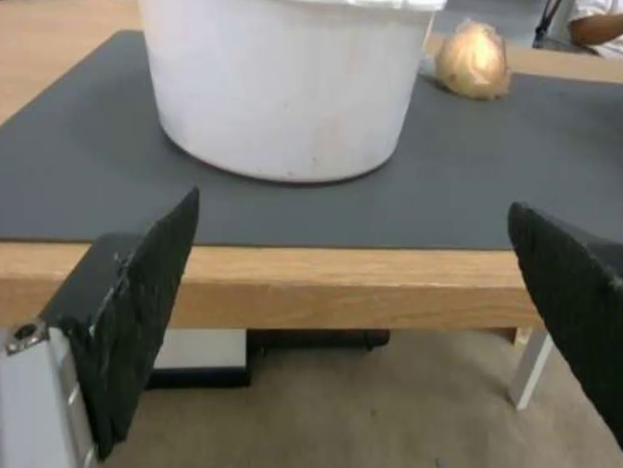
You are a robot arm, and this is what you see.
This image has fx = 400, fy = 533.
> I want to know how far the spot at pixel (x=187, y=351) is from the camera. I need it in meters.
1.080 meters
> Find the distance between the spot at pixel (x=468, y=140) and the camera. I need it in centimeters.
38.1 centimeters
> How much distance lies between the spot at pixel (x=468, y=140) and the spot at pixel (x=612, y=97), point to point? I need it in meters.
0.377 meters
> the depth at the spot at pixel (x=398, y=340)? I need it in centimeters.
133.7 centimeters
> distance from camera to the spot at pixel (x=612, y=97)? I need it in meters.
0.587 meters
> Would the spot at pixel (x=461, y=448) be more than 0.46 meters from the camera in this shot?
Yes
